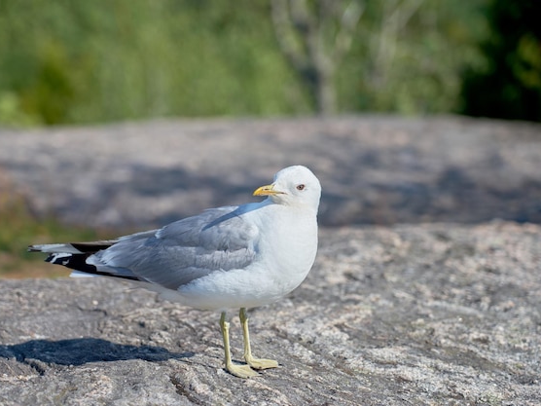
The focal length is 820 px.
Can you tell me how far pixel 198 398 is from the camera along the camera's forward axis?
327cm

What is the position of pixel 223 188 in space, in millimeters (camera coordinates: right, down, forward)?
(-496, -153, 8617)

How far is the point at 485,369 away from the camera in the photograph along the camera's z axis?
155 inches

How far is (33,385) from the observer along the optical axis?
10.9ft

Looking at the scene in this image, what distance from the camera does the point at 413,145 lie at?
10008mm

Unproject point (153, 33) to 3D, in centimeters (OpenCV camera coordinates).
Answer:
(-234, -339, 1641)

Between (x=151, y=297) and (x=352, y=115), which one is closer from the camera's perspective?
(x=151, y=297)

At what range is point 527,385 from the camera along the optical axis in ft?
12.5

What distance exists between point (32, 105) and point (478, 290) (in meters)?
11.7

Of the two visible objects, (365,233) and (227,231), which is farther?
(365,233)

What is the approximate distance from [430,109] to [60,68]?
893 cm

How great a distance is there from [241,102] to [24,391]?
14.0 metres

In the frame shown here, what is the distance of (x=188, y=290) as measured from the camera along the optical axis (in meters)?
3.46

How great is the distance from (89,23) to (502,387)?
48.0 ft

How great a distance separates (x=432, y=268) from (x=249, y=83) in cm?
1240

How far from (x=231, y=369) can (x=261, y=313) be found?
0.93m

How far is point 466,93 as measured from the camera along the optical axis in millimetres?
12531

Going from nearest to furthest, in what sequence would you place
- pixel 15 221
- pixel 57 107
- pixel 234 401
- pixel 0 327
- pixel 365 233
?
pixel 234 401
pixel 0 327
pixel 365 233
pixel 15 221
pixel 57 107

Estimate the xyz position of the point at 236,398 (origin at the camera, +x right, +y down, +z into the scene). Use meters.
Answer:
(-0.14, 0.79, 3.31)

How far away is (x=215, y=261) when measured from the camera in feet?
11.4

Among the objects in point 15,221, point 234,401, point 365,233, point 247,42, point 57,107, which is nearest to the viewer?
point 234,401

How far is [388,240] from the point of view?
19.4 ft

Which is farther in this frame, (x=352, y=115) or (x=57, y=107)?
(x=57, y=107)
